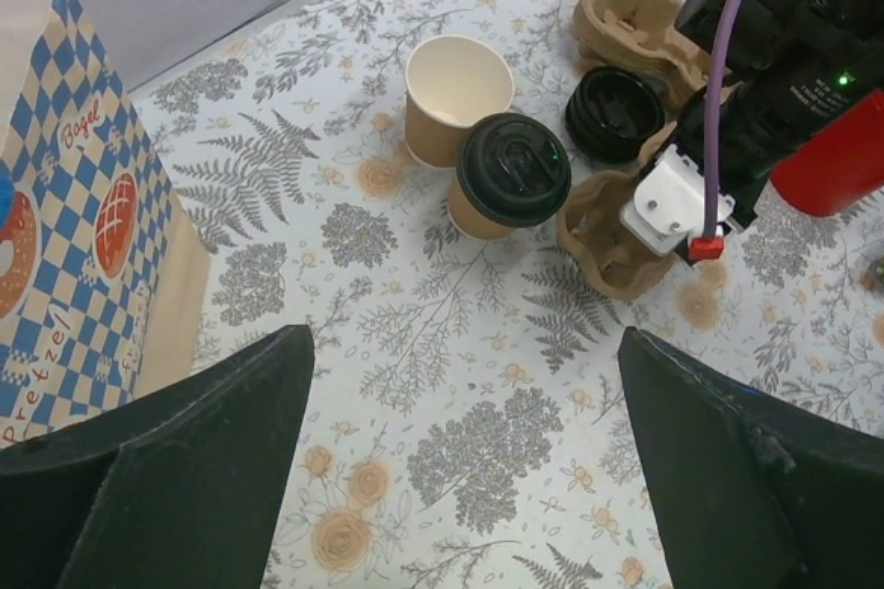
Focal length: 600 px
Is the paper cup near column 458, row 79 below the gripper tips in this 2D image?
No.
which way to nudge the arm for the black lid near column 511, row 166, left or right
Right.
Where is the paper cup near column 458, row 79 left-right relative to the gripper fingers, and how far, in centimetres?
Left by 1.1 cm.
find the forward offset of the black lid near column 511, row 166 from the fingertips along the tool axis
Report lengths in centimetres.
24.8 cm.
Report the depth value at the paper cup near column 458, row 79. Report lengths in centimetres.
47.7 cm.
